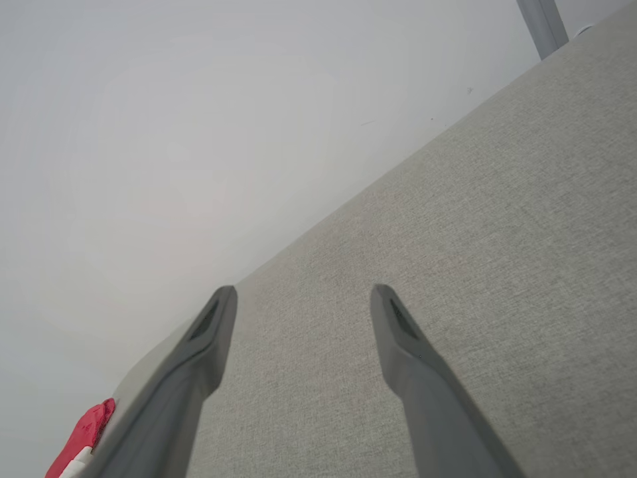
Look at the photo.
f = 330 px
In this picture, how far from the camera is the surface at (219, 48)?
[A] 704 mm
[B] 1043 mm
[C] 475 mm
[C]
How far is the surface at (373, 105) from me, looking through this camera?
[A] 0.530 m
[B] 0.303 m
[A]
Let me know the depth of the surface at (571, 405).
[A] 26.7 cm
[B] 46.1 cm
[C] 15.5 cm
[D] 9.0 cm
[C]
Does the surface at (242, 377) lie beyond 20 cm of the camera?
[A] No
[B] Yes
[B]
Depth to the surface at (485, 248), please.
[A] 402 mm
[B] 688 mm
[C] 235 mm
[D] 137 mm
[C]
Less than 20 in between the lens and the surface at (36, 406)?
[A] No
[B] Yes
[A]
